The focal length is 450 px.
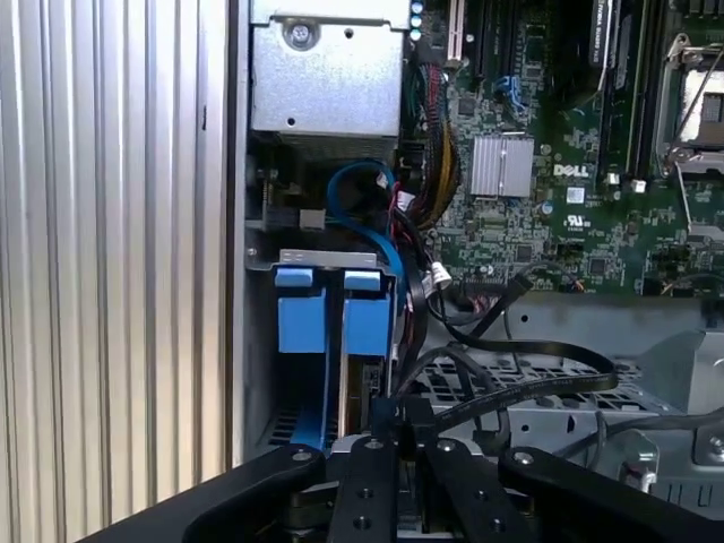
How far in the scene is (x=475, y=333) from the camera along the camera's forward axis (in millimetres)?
341

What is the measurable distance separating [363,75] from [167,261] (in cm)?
24.6

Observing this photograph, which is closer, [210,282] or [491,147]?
[491,147]

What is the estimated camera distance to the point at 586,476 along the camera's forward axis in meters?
0.097

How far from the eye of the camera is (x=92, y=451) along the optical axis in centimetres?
37.5

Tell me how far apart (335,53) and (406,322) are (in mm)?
139

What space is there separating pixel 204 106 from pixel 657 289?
380 mm

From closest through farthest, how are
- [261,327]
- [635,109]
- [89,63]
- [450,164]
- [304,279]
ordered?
1. [304,279]
2. [261,327]
3. [450,164]
4. [635,109]
5. [89,63]

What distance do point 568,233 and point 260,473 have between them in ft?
1.007

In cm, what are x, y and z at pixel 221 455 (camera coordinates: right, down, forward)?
(-12.0, 15.1, 37.6)

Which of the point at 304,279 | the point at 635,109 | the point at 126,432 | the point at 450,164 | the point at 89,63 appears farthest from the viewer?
the point at 126,432

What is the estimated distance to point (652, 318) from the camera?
35.8cm

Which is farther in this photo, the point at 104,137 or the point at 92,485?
the point at 92,485

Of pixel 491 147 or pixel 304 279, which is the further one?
pixel 491 147

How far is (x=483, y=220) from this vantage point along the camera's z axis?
33.6 cm

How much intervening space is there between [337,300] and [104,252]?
0.246 meters

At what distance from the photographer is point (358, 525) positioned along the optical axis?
8.3 centimetres

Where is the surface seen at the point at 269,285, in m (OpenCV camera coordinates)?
(-0.049, 0.005, 0.235)

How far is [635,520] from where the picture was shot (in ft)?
0.267

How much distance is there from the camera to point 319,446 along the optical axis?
0.251 metres

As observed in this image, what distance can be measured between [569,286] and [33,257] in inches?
16.65

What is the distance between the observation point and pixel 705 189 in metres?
0.334

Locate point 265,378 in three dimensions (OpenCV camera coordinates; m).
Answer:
(-0.057, 0.060, 0.261)
